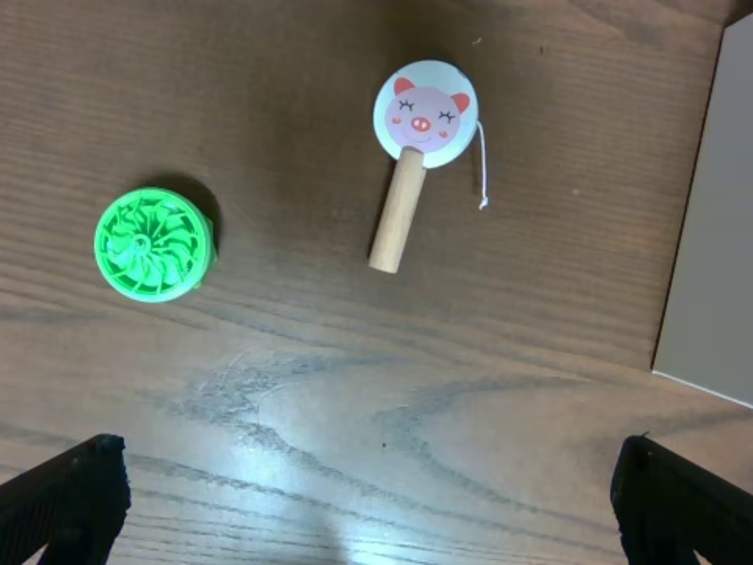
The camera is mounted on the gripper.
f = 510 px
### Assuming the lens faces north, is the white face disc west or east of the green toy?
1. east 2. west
1

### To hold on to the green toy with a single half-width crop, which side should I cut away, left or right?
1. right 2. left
1

